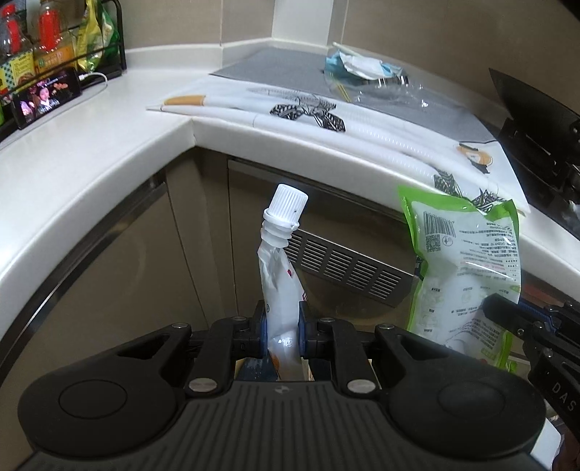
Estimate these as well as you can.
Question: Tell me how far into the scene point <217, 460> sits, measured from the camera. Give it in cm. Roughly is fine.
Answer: Roughly 4 centimeters.

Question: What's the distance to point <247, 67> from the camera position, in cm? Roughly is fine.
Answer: That's 43 centimeters.

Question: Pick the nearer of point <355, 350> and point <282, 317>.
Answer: That's point <355, 350>.

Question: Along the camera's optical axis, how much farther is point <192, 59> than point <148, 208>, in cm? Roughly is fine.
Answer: About 15 centimeters further away.

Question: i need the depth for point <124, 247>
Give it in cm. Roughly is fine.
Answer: It's about 27 centimeters away.

